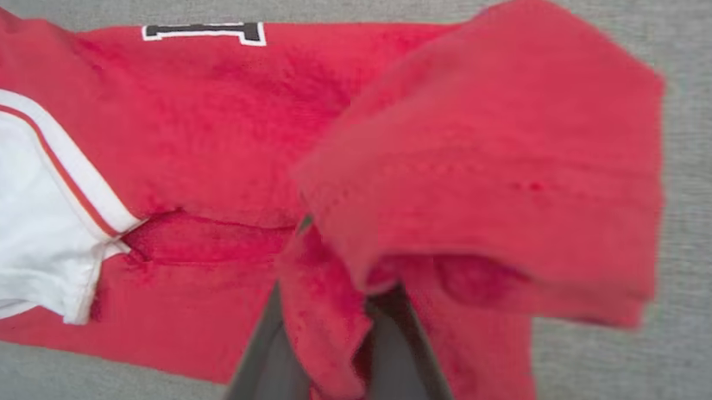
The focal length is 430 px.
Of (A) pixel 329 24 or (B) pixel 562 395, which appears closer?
(B) pixel 562 395

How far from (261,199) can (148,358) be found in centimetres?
9.3

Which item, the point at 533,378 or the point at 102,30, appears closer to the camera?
the point at 533,378

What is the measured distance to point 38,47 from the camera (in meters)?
0.19

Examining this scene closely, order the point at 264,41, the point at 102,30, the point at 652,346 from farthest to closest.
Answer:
the point at 102,30 → the point at 264,41 → the point at 652,346

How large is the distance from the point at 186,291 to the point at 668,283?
181 millimetres

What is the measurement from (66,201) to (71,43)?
0.263 feet

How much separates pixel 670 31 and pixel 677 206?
63mm

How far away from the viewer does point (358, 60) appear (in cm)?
16.4

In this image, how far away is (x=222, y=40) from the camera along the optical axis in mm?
179

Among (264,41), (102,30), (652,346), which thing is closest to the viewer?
(652,346)

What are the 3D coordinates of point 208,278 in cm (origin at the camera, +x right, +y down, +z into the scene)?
(-6.4, 3.4, 18.0)

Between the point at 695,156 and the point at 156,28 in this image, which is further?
the point at 156,28

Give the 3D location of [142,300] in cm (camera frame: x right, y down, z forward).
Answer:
(-9.6, 4.5, 18.4)

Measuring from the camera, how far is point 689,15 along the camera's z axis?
0.507 ft

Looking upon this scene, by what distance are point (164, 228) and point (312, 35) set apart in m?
0.11

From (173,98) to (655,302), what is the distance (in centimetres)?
20.5

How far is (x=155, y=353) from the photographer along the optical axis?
0.19m

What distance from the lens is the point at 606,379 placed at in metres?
0.15

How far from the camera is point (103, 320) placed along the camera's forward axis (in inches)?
7.47

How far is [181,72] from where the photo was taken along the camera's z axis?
7.43 inches

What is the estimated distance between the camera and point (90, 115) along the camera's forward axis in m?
0.19

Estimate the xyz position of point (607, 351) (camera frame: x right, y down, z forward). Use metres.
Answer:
(0.084, 0.051, 0.150)
